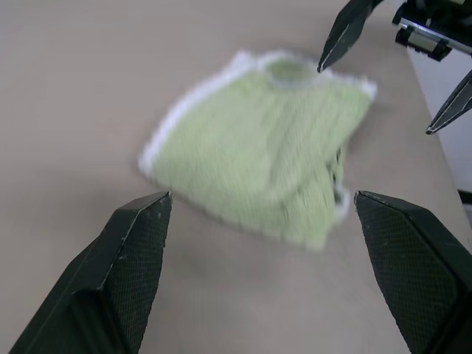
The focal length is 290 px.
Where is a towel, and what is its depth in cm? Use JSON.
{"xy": [268, 166], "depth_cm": 20.1}
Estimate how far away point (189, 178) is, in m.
0.187
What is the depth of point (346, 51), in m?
0.198
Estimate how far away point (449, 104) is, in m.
0.149
